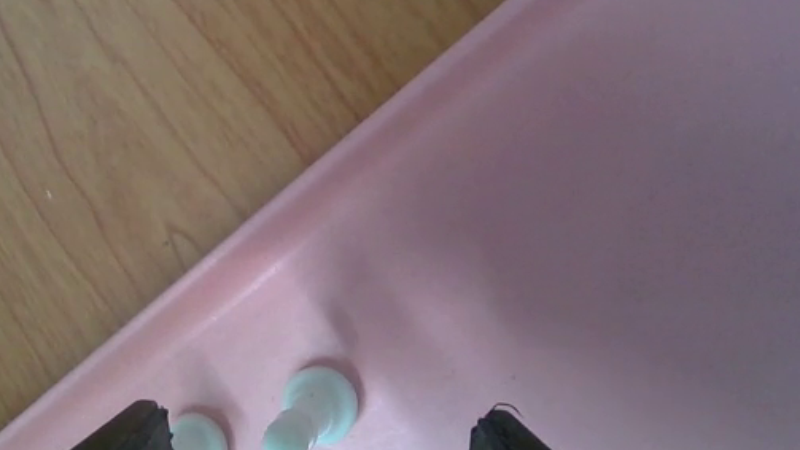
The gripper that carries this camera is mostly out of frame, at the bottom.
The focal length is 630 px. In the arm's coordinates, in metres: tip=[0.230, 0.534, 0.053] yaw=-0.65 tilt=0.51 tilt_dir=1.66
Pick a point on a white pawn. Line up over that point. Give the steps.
White pawn: at (320, 396)
Going straight down, the gripper lands at: (382, 377)
Offset right in the picture ≈ -0.010 m
Offset up in the picture ≈ -0.003 m
Picture right, in the arm's axes = (cos(yaw), sin(yaw)) = (cos(-0.65), sin(-0.65)) = (0.796, -0.605)
Picture up, in the arm's axes = (-sin(yaw), cos(yaw)) = (0.605, 0.796)
Move = offset right × picture right + offset up × picture up = -0.010 × (0.796, -0.605) + (-0.003) × (0.605, 0.796) = (-0.010, 0.004) m
Target = tip + move = (0.230, 0.534) + (-0.010, 0.004) = (0.220, 0.538) m
Distance to move = √((-0.010)² + 0.004²) = 0.011 m
Lined up already (within 0.02 m)? 0.011 < 0.02, so yes
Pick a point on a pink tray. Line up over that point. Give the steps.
Pink tray: at (574, 228)
Going straight down, the gripper lands at: (382, 377)
Offset right in the picture ≈ 0.035 m
Offset up in the picture ≈ 0.032 m
Picture right, in the arm's axes = (cos(yaw), sin(yaw)) = (cos(-0.65), sin(-0.65)) = (0.796, -0.605)
Picture up, in the arm's axes = (-sin(yaw), cos(yaw)) = (0.605, 0.796)
Move = offset right × picture right + offset up × picture up = 0.035 × (0.796, -0.605) + 0.032 × (0.605, 0.796) = (0.047, 0.004) m
Target = tip + move = (0.230, 0.534) + (0.047, 0.004) = (0.277, 0.538) m
Distance to move = √(0.047² + 0.004²) = 0.047 m
Lined up already (within 0.02 m)? 0.047 ≥ 0.02, so no
